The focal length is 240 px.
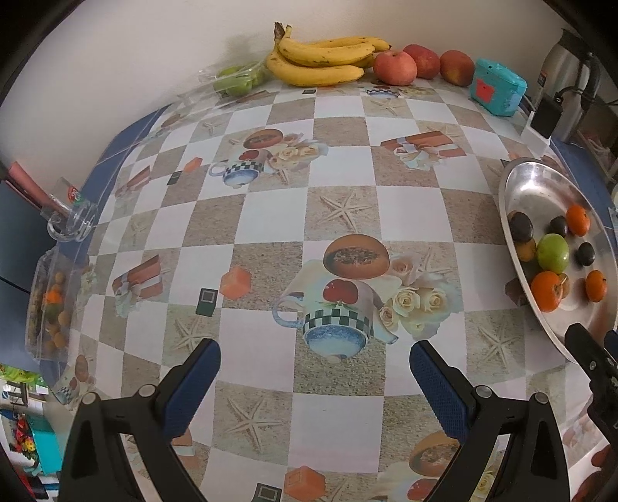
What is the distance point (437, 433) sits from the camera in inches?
5.05

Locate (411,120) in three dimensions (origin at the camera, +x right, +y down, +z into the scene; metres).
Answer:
(0.128, -0.195, 0.242)

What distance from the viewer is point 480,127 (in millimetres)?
228

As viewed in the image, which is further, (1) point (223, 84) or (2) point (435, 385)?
(1) point (223, 84)

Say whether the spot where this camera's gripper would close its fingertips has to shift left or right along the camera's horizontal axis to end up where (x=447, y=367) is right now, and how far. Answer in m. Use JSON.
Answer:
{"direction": "right", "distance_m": 0.054}

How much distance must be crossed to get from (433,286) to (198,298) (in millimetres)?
202

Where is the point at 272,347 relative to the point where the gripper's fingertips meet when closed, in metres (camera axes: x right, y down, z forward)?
(-0.031, 0.023, 0.042)

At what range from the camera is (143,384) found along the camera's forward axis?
176 mm

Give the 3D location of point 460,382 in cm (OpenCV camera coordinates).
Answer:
(5.5, 4.1, 6.9)

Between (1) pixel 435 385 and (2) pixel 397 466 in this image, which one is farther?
(2) pixel 397 466

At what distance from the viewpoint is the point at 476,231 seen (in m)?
0.181

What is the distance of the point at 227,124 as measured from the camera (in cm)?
29.4

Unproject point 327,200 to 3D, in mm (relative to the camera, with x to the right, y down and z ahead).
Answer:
(14, -67, 215)

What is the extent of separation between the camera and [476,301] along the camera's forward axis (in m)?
0.160

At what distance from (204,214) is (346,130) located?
19.1 centimetres

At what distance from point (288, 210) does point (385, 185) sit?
9.7cm

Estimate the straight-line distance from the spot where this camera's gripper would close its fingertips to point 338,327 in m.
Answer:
0.045

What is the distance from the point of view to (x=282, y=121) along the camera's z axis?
0.273 metres

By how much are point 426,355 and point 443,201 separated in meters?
0.167

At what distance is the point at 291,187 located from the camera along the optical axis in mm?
227

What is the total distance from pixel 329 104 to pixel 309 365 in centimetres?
32.2

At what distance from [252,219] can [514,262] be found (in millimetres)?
234

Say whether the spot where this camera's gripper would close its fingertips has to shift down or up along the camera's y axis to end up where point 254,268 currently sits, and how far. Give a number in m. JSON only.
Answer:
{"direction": "up", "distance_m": 0.038}

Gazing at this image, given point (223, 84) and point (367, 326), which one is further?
point (223, 84)

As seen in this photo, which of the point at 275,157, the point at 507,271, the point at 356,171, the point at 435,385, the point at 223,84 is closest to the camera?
the point at 435,385

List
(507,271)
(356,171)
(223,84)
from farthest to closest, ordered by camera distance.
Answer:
(223,84), (356,171), (507,271)

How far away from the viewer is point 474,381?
0.451 feet
